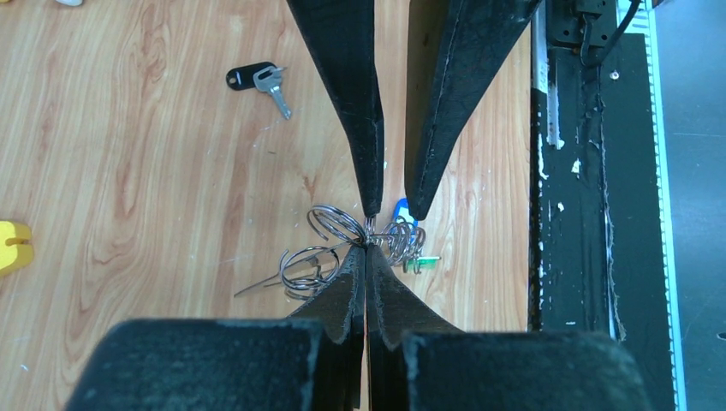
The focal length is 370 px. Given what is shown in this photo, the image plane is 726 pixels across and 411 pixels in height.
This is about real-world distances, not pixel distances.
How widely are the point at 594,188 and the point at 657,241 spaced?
0.075 meters

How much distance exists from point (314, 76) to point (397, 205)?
0.148 metres

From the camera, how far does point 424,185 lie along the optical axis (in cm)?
11.6

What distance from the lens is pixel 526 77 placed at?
0.368m

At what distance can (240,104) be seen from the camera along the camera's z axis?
343 millimetres

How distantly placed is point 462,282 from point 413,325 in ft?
0.875

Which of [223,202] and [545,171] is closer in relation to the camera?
[223,202]

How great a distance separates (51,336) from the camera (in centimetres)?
29.7

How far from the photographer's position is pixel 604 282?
334 millimetres

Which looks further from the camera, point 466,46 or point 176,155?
point 176,155

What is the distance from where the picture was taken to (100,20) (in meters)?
0.349

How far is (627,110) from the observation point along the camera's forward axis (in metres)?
0.365

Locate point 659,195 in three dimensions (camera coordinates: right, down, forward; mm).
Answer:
(279, -13, 352)

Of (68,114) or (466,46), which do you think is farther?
(68,114)

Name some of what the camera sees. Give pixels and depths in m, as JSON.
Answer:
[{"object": "table", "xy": [129, 172], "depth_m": 0.325}]

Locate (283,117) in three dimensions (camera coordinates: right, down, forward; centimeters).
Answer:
(-8.0, -8.5, 34.3)

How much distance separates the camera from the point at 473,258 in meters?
0.332

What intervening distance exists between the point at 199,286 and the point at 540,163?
12.95 inches
